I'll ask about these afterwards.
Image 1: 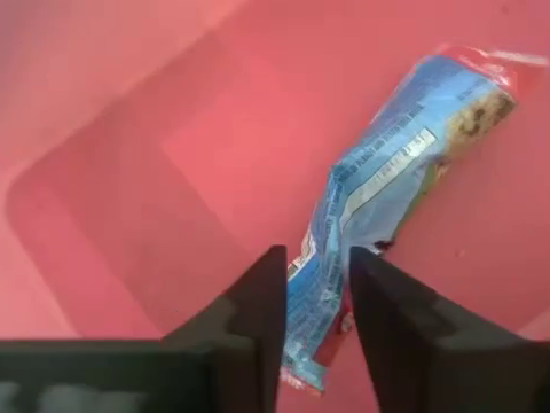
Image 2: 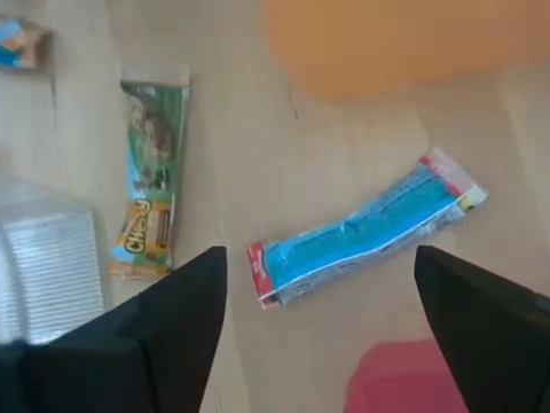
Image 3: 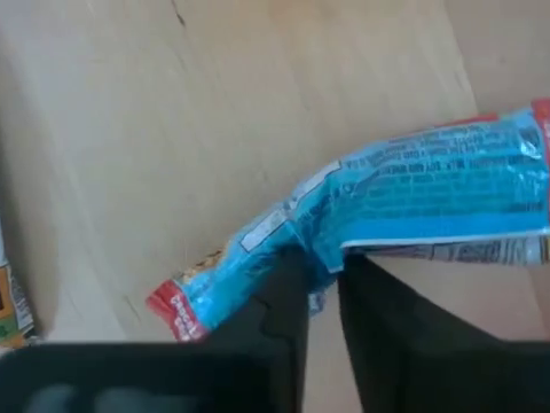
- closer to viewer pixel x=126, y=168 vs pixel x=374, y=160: pixel x=374, y=160
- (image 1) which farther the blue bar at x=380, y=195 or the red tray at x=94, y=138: the red tray
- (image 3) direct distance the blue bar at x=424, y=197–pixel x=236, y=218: 66 millimetres
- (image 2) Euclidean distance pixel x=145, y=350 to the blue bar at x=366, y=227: 165 millimetres
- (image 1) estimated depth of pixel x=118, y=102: 166 millimetres
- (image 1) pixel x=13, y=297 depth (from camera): 170 millimetres
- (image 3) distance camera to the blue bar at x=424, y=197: 88 millimetres
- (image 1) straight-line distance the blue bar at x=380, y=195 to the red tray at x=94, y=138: 127 millimetres
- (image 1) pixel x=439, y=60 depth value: 118 millimetres
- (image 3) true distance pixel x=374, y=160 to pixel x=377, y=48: 38 millimetres
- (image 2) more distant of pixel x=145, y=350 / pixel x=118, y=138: pixel x=118, y=138
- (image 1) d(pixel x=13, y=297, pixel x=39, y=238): 30 millimetres
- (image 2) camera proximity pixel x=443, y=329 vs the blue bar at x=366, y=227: pixel x=443, y=329
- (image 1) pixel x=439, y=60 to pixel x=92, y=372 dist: 126 millimetres
